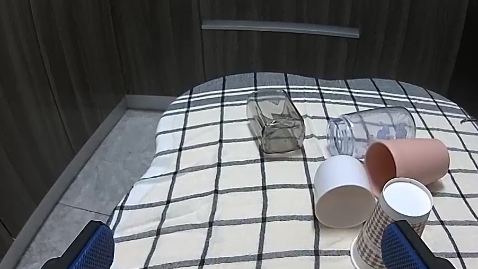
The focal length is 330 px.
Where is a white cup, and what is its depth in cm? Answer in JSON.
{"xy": [344, 196], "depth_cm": 32.5}
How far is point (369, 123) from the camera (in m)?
0.42
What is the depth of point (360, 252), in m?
0.30
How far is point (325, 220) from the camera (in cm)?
34.6
